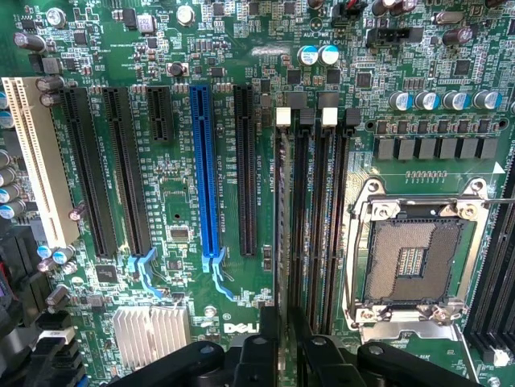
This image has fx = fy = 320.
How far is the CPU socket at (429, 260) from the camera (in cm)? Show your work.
True size ≈ 7.7 cm
Edge pixels: (346, 260), (475, 260)
Apparent size = 475 - 346 = 129 px
Depth = focal length × true size / apparent size = 320 × 7.7 / 129 = 19.1 cm
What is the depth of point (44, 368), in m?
0.192
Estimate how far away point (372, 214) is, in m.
0.171
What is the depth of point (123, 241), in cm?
18.4
